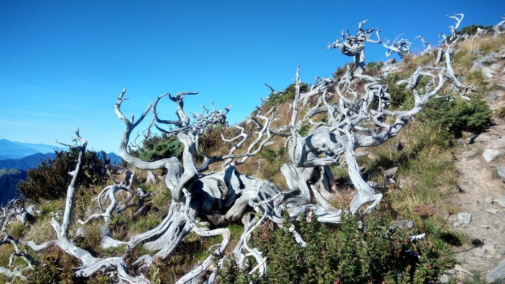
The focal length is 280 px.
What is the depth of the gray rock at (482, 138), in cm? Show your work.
Opposite edges: (473, 139), (491, 138)
Actual size ≈ 41.0 cm
Size in the image = √((491 − 473)² + (139 − 138)²) = 18 px
Distance = focal length × actual size ÷ size in the image = 280 × 41.0 ÷ 18 = 637.8 cm
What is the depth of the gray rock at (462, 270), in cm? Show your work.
Opposite edges: (454, 265), (472, 274)
Actual size ≈ 23.8 cm
Size in the image = √((472 − 454)² + (274 − 265)²) = 20 px
Distance = focal length × actual size ÷ size in the image = 280 × 23.8 ÷ 20 = 333.2 cm
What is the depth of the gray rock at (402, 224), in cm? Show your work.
Opposite edges: (392, 223), (414, 224)
Actual size ≈ 31.9 cm
Size in the image = √((414 − 392)² + (224 − 223)²) = 22 px
Distance = focal length × actual size ÷ size in the image = 280 × 31.9 ÷ 22 = 406.0 cm
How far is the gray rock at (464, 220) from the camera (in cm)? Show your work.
Opposite edges: (454, 223), (473, 219)
Actual size ≈ 31.1 cm
Size in the image = √((473 − 454)² + (223 − 219)²) = 19 px
Distance = focal length × actual size ÷ size in the image = 280 × 31.1 ÷ 19 = 458.3 cm
